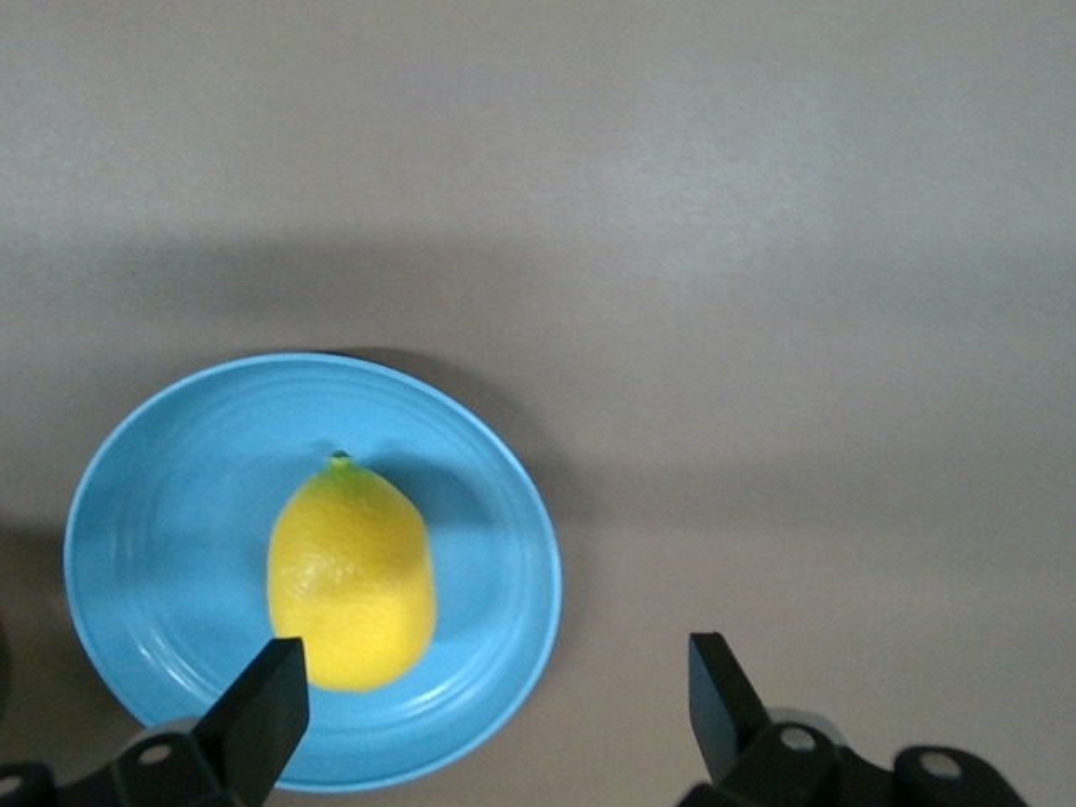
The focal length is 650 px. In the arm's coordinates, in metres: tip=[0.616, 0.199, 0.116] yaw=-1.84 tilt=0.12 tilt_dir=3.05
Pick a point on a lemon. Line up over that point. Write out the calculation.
Lemon: pixel (348, 547)
Where the gripper would land: (506, 495)
Offset right in the picture ≈ -0.053 m
Offset up in the picture ≈ -0.002 m
Picture right, in the arm's axes = (cos(yaw), sin(yaw)) = (cos(-1.84), sin(-1.84)) = (-0.266, -0.964)
Picture up, in the arm's axes = (-sin(yaw), cos(yaw)) = (0.964, -0.266)
Move = offset right × picture right + offset up × picture up = -0.053 × (-0.266, -0.964) + (-0.002) × (0.964, -0.266) = (0.012, 0.052) m
Goal = tip + move = (0.616, 0.199) + (0.012, 0.052) = (0.628, 0.251) m
Length of the move = √(0.012² + 0.052²) = 0.053 m
Lined up already (within 0.02 m)? 0.053 ≥ 0.02, so no
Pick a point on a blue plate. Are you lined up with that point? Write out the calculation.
Blue plate: pixel (180, 496)
Where the gripper would land: (506, 495)
Offset right in the picture ≈ -0.130 m
Offset up in the picture ≈ 0.002 m
Picture right, in the arm's axes = (cos(yaw), sin(yaw)) = (cos(-1.84), sin(-1.84)) = (-0.266, -0.964)
Picture up, in the arm's axes = (-sin(yaw), cos(yaw)) = (0.964, -0.266)
Move = offset right × picture right + offset up × picture up = -0.130 × (-0.266, -0.964) + 0.002 × (0.964, -0.266) = (0.037, 0.125) m
Goal = tip + move = (0.616, 0.199) + (0.037, 0.125) = (0.653, 0.324) m
Length of the move = √(0.037² + 0.125²) = 0.130 m
Lined up (within 0.02 m)? 0.130 ≥ 0.02, so no
